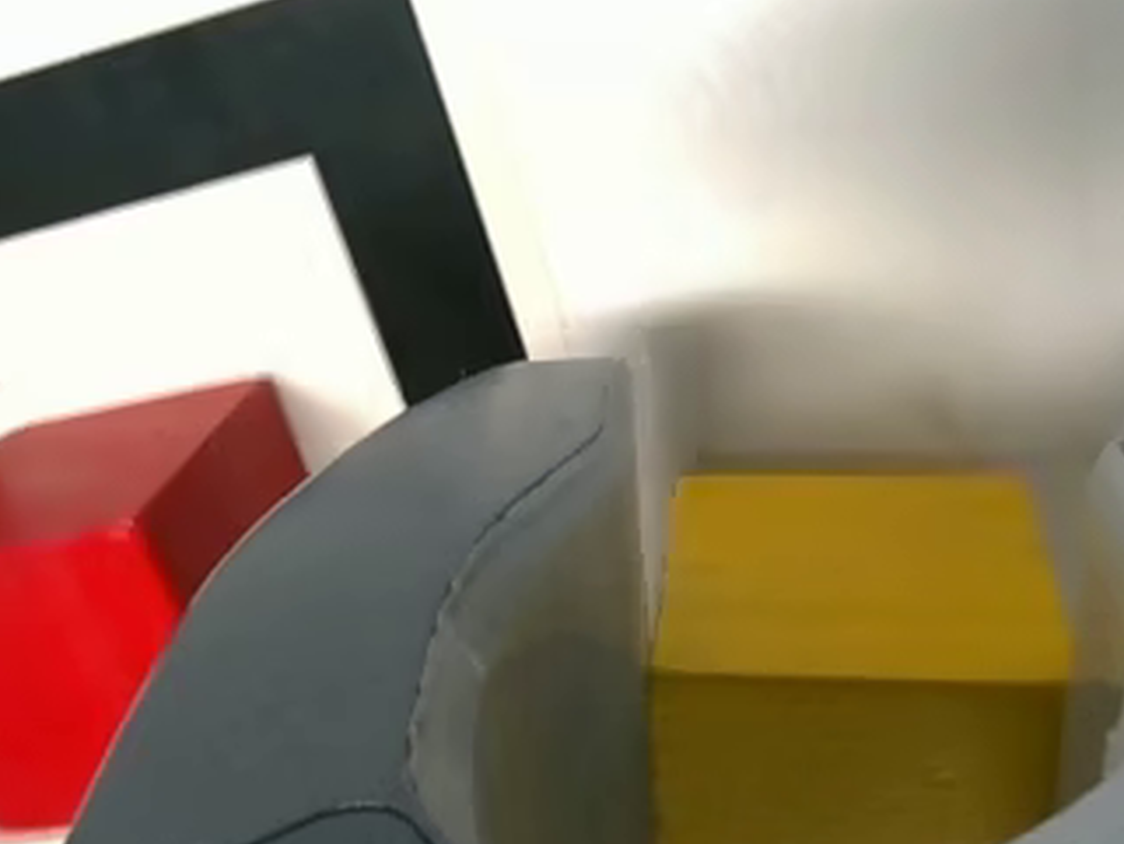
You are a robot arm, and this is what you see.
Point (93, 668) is 4.1 centimetres above the work surface.
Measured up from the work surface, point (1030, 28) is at 0.0 centimetres.
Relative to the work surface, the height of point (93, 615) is 4.1 centimetres.
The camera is 16.1 centimetres above the work surface.
